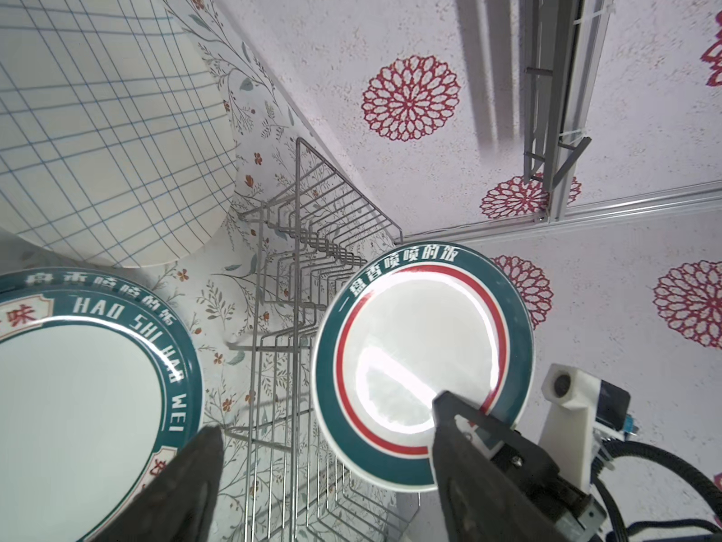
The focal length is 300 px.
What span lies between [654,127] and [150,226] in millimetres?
811

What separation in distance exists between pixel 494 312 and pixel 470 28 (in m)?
0.407

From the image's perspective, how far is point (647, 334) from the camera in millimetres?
714

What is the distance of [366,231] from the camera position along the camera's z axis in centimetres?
72.9

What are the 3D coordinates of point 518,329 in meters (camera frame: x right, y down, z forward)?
(0.124, 0.044, 0.257)

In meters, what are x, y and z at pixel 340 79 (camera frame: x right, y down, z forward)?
(-0.039, -0.308, 0.519)

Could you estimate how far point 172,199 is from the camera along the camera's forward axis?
28.0cm

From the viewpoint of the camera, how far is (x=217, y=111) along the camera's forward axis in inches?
13.28

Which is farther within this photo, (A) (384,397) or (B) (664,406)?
(B) (664,406)

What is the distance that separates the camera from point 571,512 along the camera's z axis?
0.218 m

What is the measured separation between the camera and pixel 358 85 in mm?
529

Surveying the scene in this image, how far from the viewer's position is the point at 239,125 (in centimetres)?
38.3

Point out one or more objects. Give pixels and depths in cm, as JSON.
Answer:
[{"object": "held plate", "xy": [423, 362], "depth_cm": 25.9}]

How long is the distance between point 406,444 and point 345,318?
0.346 feet

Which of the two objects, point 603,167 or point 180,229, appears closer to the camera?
point 180,229

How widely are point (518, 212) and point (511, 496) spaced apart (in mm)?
897

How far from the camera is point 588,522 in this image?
0.698 feet

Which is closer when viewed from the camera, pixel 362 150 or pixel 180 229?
pixel 180 229
